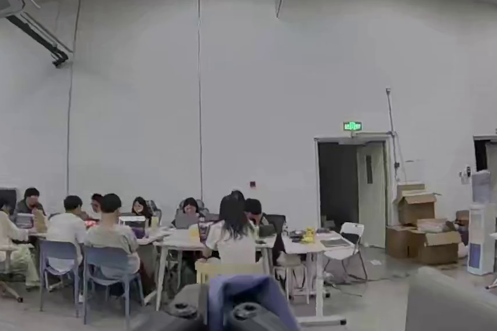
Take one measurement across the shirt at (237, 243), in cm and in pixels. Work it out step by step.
Physical size ≈ 40.6 cm
Opposite edges: (205, 240), (255, 245)
Size in the image = √((255 - 205)² + (245 - 240)²) = 50 px
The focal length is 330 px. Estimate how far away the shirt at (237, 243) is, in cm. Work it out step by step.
Distance from the camera = focal length · physical size / size in the image = 330 · 40.6 / 50 = 268.0 cm
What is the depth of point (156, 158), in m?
5.903
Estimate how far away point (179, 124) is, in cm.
595.9
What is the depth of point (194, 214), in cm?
431.8
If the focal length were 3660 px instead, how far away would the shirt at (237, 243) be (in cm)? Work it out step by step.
Distance from the camera = focal length · physical size / size in the image = 3660 · 40.6 / 50 = 2971.9 cm
